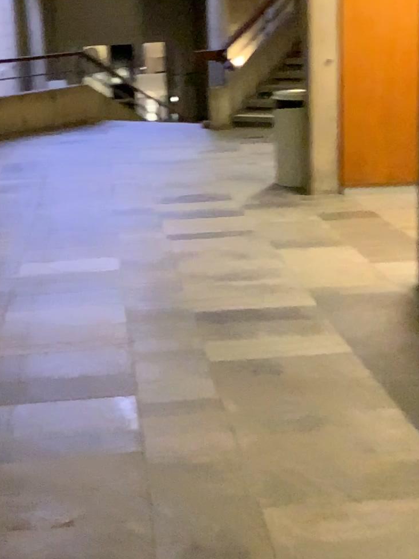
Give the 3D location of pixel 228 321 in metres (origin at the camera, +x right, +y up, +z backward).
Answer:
(0.08, -0.18, -4.10)

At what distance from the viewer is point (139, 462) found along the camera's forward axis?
287 cm

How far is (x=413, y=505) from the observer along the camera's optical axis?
8.54 feet

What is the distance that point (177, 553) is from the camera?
241 cm

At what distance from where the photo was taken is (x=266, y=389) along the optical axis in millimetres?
3371

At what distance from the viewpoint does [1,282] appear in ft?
15.5

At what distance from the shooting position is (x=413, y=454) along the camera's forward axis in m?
2.88

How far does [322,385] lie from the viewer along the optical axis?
11.1ft

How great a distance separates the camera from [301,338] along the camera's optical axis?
3868mm

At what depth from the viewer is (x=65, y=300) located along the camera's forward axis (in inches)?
175
